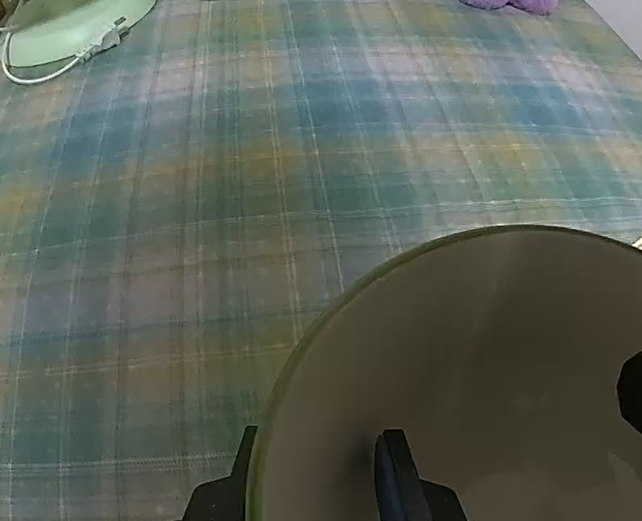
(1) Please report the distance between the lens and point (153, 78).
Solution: 0.357 m, roughly.
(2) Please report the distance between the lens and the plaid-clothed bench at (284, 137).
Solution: 0.315 m, roughly.
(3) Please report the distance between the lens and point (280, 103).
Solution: 0.336 m, roughly.
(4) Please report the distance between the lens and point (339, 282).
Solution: 0.254 m, roughly.
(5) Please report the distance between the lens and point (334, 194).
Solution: 0.288 m, roughly.
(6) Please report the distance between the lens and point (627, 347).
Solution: 0.115 m, roughly.
